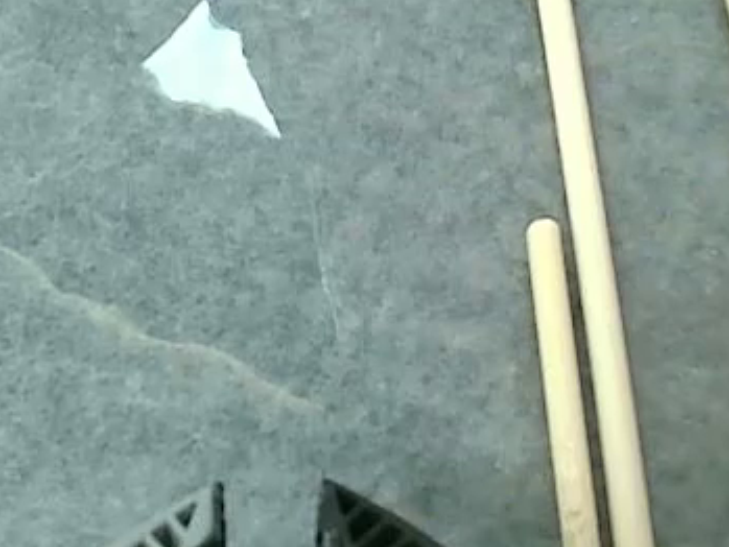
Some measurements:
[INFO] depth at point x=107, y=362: 16.1 centimeters.
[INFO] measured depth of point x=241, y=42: 18.4 centimeters.
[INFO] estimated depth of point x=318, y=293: 16.6 centimeters.
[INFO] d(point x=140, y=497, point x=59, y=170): 6.3 centimeters.
